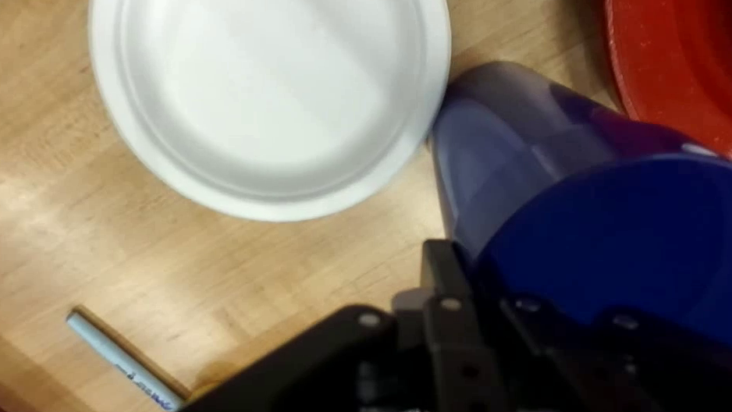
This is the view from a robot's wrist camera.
i need the depth for the white plate at <268, 77>
Answer:
10.3 inches
Estimate the real-world distance between the white plate at <268, 77> and the marker at <123, 360>.
Answer:
7.4 inches
How far into the scene is the marker at <123, 360>, counting from the camera?
Answer:
12.8 inches
How far is the point at <147, 279> from where the picture was taken?
Answer:
12.3 inches
how far away is the point at <147, 221> from the camera in this shot
Answer:
11.7 inches
